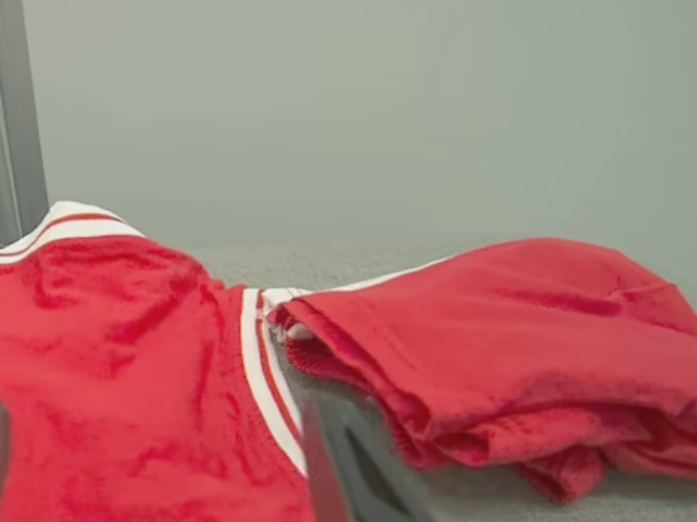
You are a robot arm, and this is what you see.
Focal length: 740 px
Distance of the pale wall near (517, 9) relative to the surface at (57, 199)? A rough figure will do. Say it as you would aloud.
four hundred fifty-four millimetres

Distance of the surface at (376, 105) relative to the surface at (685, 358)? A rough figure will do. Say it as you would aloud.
five hundred ten millimetres

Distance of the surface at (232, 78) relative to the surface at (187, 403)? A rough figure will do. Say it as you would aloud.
four hundred seventy-eight millimetres

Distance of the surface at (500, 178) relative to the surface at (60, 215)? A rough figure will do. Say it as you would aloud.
five hundred forty-five millimetres

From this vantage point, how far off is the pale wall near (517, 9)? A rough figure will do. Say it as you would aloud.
seven hundred fifty-one millimetres

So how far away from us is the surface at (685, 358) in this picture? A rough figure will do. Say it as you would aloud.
two hundred eighty-seven millimetres

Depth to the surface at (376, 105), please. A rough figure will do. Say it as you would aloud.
seven hundred fifty-six millimetres

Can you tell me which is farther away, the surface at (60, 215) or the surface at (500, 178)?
the surface at (500, 178)

